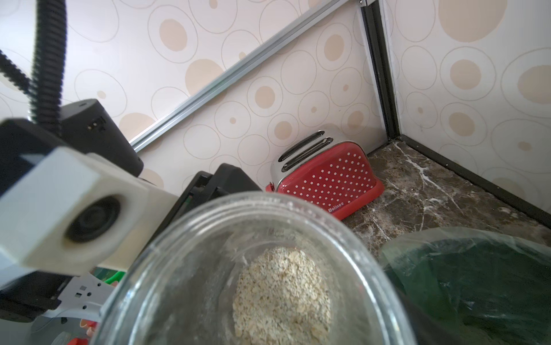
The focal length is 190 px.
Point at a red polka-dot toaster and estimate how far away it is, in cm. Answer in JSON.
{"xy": [322, 171], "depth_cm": 46.4}
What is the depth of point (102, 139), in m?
0.139
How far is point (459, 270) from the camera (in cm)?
20.1
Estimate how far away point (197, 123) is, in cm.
54.8
